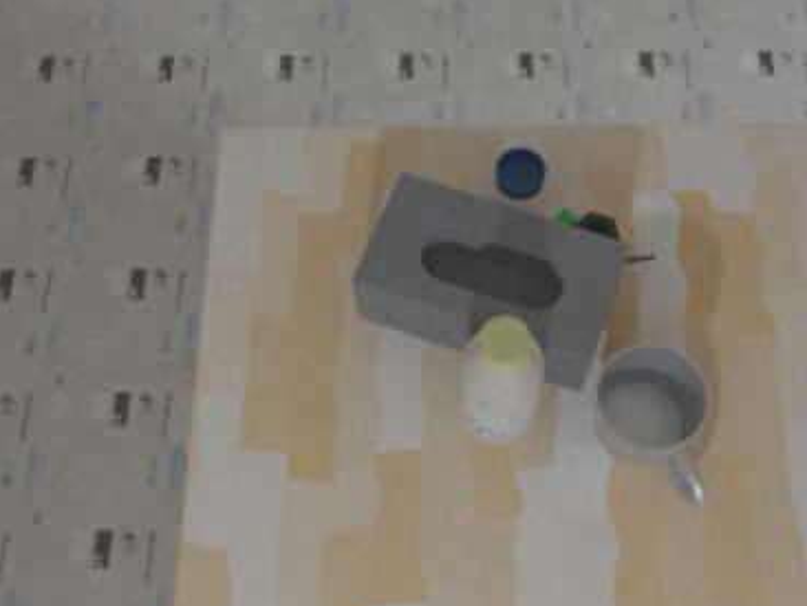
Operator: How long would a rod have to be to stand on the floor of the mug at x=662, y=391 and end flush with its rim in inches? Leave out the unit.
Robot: 2.0
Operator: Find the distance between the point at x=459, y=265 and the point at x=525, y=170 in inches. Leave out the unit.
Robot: 4.4
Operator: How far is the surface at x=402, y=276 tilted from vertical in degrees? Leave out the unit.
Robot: 90
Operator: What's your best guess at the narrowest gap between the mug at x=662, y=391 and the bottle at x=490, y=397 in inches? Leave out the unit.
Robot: 1.3
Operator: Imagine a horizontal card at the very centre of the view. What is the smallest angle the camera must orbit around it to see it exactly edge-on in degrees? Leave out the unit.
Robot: 65
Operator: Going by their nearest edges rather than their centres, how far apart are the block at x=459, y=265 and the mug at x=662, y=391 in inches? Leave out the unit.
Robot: 0.3
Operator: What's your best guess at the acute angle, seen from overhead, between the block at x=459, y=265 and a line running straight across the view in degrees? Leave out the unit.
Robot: 21
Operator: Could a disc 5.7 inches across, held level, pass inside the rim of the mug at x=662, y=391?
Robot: No
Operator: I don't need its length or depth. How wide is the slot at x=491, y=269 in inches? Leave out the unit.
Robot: 1.5
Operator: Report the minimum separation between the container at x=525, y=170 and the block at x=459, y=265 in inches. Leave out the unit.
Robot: 1.6
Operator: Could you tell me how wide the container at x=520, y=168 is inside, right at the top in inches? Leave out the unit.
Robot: 1.3
